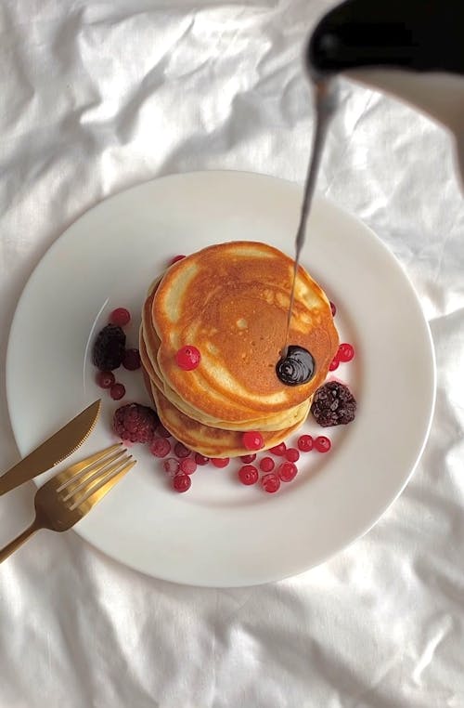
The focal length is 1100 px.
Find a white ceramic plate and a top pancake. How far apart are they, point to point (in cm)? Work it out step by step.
White ceramic plate: pixel (214, 499), depth ≈ 63.2 cm
Top pancake: pixel (240, 329), depth ≈ 59.8 cm
Gap across the image ≈ 9.8 cm
Depth gap = 63.2 − 59.8 = 3.4 cm
Straight-line distance = √(gap across the image² + depth gap²) = √(9.8² + 3.4²) = 10.4 cm
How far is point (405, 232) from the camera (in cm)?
70.7
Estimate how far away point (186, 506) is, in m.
0.62
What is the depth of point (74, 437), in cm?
62.0
